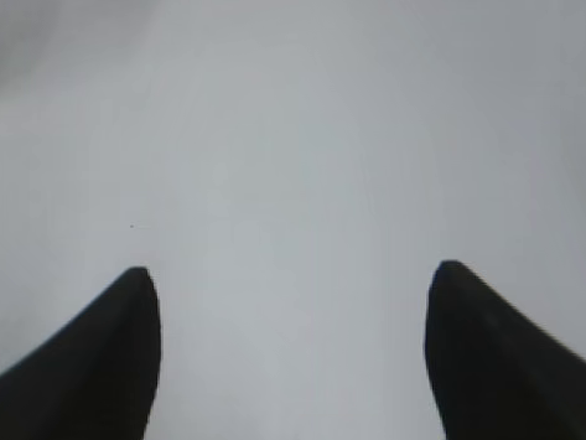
The surface at (24,29) and the surface at (545,241) differ in depth, and the closer of them is the surface at (545,241).
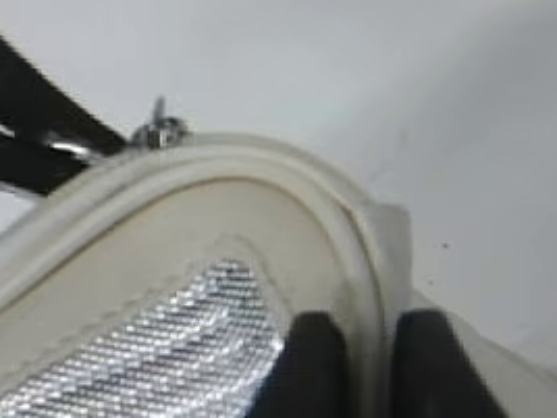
The surface at (107,75) and the surface at (497,198) differ in depth, and the closer of them is the surface at (497,198).
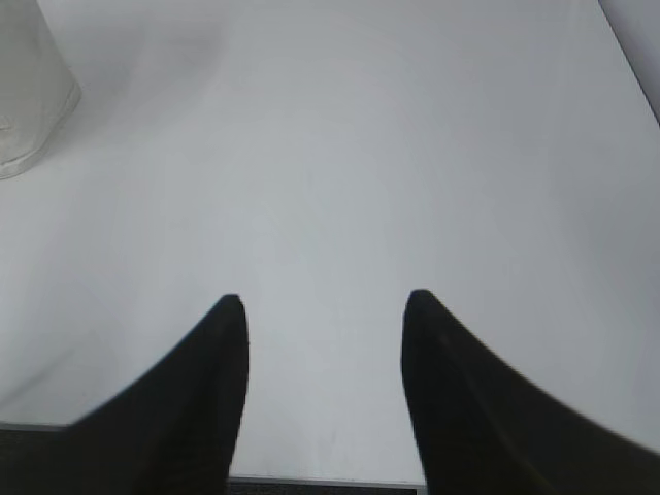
The surface at (543,248) and the surface at (101,120) differ in depth, and the closer of them is the surface at (543,248).
